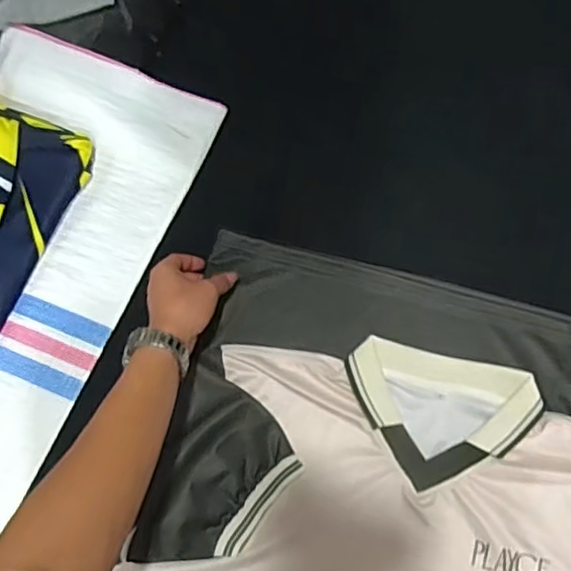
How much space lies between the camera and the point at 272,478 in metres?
0.623

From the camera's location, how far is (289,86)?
833mm

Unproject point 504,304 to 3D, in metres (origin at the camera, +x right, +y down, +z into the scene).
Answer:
(0.262, 0.026, 0.683)

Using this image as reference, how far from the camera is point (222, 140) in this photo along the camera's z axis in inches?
31.35

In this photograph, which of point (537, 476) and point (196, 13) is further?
point (196, 13)

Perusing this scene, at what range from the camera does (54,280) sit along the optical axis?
2.456 feet

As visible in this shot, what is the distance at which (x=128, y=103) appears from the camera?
2.662 ft

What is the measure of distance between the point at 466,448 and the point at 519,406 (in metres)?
0.073

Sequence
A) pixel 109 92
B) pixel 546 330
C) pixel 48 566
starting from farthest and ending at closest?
pixel 109 92 > pixel 546 330 > pixel 48 566

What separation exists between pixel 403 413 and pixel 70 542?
36.8cm

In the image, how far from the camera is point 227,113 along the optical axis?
81.0 cm

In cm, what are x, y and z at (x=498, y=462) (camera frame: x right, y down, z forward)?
(23.0, 19.1, 59.6)

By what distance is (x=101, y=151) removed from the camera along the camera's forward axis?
80.4 cm

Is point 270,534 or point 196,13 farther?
point 196,13

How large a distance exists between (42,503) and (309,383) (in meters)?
0.315

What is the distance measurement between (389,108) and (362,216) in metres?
0.156

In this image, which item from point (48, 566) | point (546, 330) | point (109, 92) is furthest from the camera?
point (109, 92)

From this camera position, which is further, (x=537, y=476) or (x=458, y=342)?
(x=458, y=342)

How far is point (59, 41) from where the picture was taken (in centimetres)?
83.9

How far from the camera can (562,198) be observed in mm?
796

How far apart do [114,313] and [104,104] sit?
28.3 centimetres

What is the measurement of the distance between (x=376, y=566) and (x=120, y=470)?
0.294 meters

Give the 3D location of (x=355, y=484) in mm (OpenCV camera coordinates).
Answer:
(78, 219, 615)
